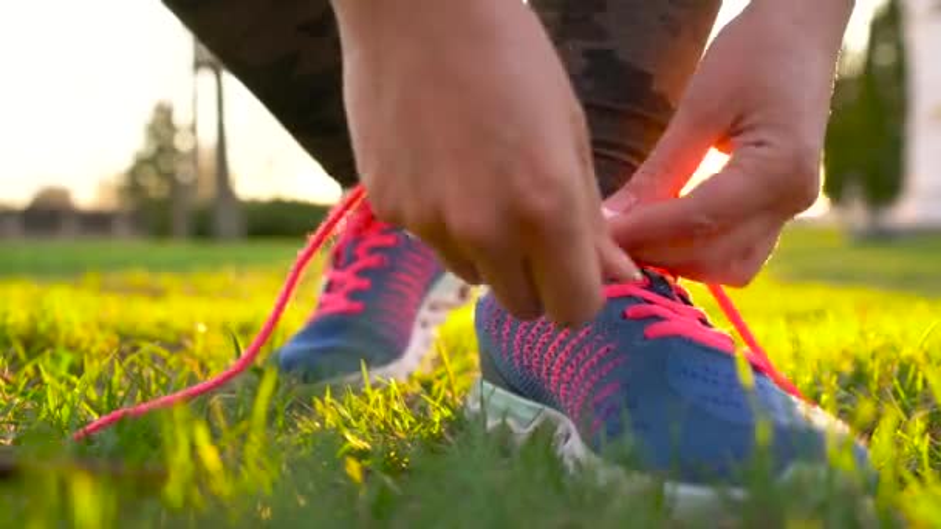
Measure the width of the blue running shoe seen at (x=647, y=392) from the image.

10.0 cm

